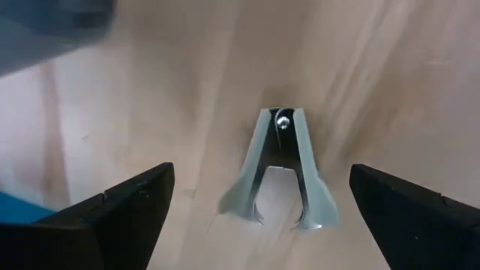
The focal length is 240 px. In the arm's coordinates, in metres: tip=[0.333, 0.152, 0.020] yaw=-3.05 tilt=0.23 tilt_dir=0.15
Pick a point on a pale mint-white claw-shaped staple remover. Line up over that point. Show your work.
Pale mint-white claw-shaped staple remover: at (280, 145)
Going straight down, the gripper lands at: (264, 179)
Gap right in the picture ~ 0.006 m
Gap up in the picture ~ 0.015 m
Picture right, in the arm's axes = (cos(yaw), sin(yaw)) = (cos(-3.05), sin(-3.05)) = (-0.996, -0.091)
Picture up, in the arm's axes = (-sin(yaw), cos(yaw)) = (0.091, -0.996)
Move = gap right * picture right + gap up * picture up = 0.006 * (-0.996, -0.091) + 0.015 * (0.091, -0.996) = (-0.005, -0.015) m
Target = tip + move = (0.333, 0.152) + (-0.005, -0.015) = (0.328, 0.137) m
Distance to move = sqrt((-0.005)**2 + (-0.015)**2) = 0.016 m
Already lined up (within 0.02 m)? 0.016 < 0.02, so yes
